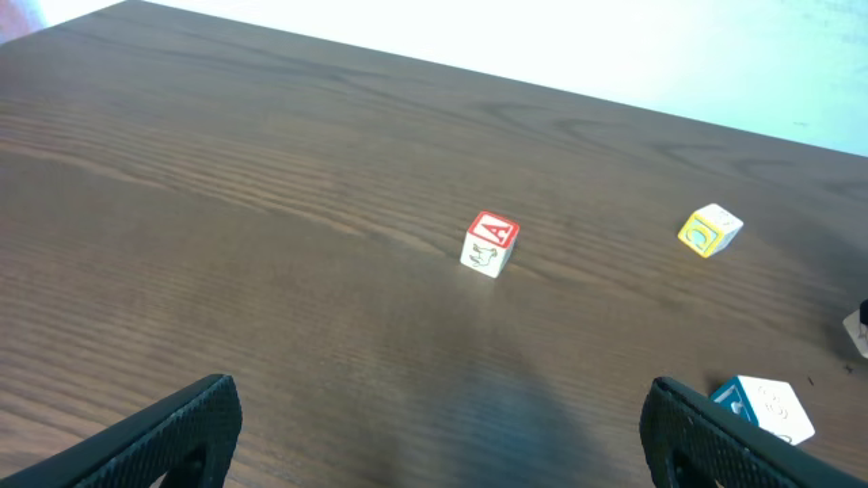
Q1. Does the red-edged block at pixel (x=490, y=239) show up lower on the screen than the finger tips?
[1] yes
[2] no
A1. 2

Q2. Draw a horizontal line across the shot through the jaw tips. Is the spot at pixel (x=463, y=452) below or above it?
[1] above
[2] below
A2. 2

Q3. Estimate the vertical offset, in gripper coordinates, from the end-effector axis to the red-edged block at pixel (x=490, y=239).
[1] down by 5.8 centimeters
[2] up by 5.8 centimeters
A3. 1

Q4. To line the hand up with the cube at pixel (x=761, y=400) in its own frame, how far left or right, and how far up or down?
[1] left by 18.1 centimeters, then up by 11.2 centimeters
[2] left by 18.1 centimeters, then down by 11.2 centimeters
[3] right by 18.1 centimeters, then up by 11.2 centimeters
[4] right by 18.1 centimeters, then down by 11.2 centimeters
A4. 4

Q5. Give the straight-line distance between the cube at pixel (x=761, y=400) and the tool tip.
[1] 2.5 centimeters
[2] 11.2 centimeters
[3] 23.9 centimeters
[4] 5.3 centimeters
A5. 3

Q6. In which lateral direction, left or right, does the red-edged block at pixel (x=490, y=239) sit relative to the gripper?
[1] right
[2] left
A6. 1

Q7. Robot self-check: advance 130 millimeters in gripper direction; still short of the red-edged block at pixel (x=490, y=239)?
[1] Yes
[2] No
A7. 1

